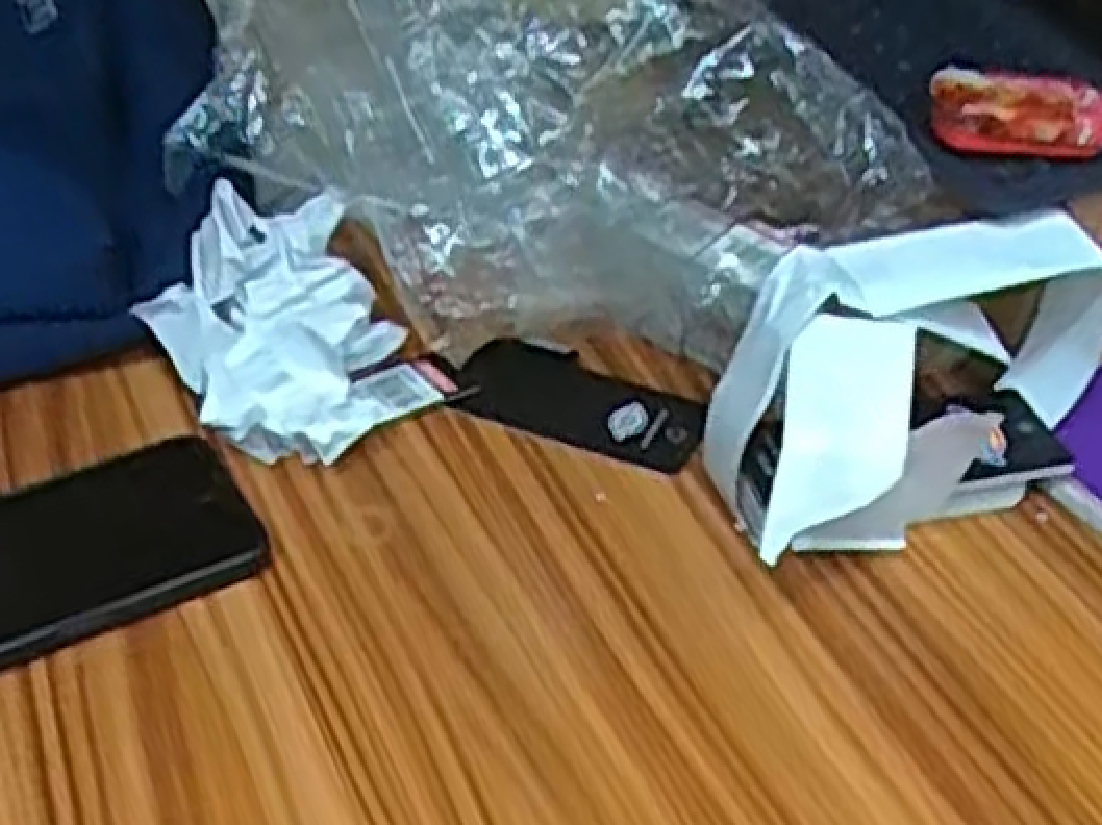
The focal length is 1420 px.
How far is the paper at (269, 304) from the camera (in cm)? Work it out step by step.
Opposite edges: (216, 180), (368, 430)
Real span ≈ 12.0 cm
Apparent span = √((368 − 216)² + (430 − 180)²) = 293 px
Depth = focal length × real span / apparent span = 1420 × 12.0 / 293 = 58.2 cm
